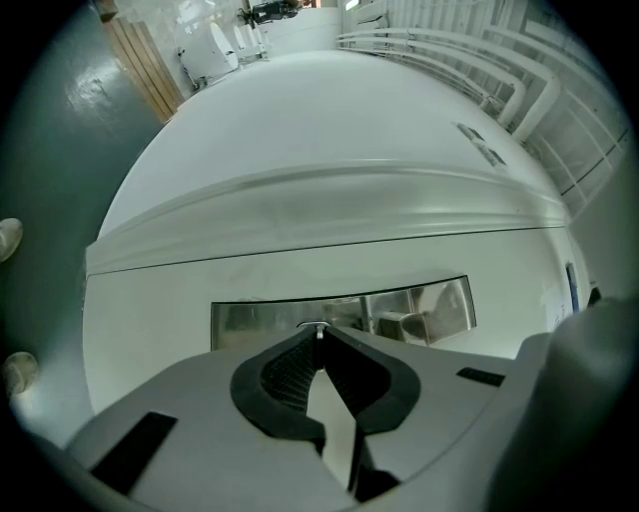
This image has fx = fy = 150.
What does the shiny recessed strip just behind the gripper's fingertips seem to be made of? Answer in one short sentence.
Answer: It seems to be made of shiny metal.
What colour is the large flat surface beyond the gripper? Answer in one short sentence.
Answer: The large flat surface is white.
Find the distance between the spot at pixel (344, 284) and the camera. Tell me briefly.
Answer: The spot at pixel (344, 284) sits about 15.5 cm away.
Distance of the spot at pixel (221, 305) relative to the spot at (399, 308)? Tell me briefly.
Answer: Approximately 19.4 cm.
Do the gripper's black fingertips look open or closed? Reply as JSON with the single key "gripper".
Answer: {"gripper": "closed"}
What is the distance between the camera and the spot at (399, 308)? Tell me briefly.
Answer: Approximately 13.5 cm.
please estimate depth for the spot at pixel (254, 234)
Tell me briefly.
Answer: Maybe 17.7 cm.
